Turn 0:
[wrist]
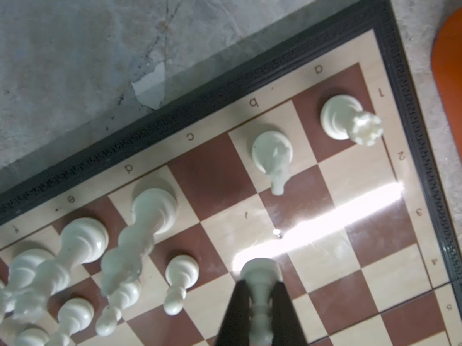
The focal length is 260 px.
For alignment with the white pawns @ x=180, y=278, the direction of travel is left.
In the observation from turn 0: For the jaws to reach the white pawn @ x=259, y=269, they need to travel 2 millimetres to the right, 6 millimetres up and 6 millimetres forward.
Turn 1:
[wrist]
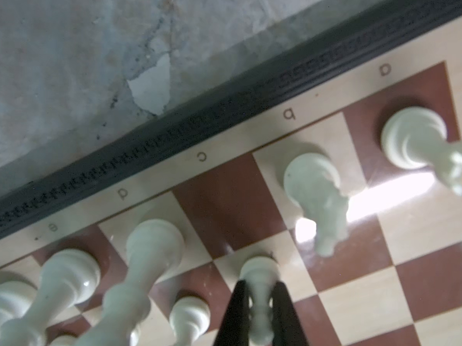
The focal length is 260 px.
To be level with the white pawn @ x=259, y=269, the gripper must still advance 5 millimetres.
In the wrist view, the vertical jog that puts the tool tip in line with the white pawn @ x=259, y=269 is 6 millimetres up.
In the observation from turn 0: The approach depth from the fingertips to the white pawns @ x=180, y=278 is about 23 millimetres.
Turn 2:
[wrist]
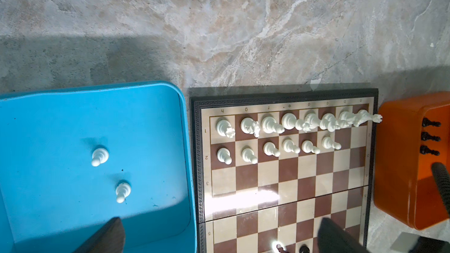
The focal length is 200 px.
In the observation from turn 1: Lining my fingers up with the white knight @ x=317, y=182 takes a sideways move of 17 millimetres to the right.
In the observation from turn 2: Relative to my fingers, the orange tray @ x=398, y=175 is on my right.
